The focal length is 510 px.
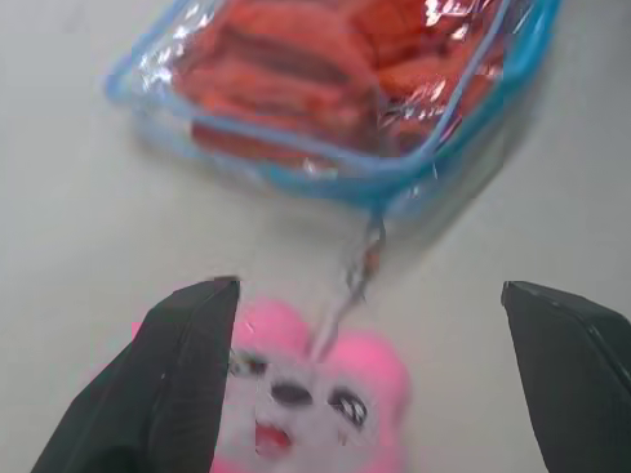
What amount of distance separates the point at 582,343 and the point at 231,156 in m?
0.202

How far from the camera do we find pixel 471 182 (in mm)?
234

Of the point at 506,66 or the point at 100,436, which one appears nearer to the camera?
the point at 100,436

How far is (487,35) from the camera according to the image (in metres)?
0.247

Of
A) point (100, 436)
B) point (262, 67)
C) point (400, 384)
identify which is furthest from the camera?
point (262, 67)

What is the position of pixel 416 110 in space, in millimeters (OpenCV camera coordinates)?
(46, -58, 233)

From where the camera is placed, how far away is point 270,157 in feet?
0.780

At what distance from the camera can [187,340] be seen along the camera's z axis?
7.3 cm

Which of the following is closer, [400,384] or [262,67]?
[400,384]

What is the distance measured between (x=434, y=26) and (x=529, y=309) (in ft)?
0.661

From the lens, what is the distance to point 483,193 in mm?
230

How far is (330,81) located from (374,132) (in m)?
0.036

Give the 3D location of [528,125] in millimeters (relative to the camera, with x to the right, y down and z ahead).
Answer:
(102, -53, 242)

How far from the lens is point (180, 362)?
0.068 m

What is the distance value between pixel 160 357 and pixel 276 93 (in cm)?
20.3

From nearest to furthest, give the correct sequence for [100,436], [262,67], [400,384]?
[100,436] → [400,384] → [262,67]

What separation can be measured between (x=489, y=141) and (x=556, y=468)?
0.191 m

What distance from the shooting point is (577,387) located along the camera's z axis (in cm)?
7.1

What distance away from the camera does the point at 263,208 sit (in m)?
0.245

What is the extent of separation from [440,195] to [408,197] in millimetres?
15

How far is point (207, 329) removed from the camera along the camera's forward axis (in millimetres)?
82

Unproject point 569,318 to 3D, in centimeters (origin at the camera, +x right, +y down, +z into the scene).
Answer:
(3.9, 1.3, 7.5)
